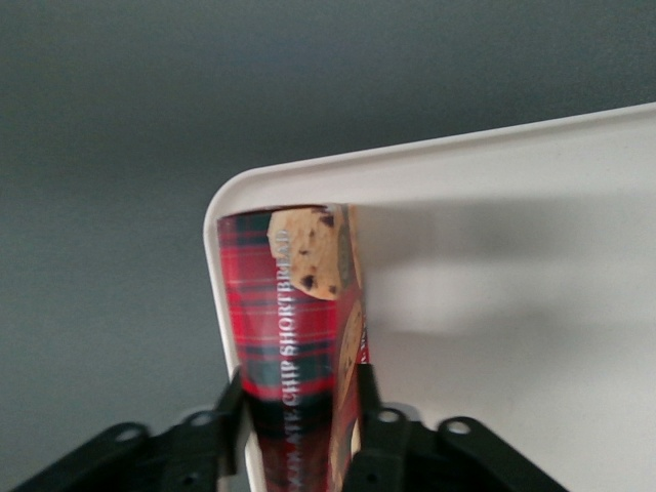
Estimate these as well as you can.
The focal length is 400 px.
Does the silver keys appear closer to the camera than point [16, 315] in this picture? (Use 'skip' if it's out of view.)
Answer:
skip
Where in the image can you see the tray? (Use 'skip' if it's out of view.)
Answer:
[492, 256]
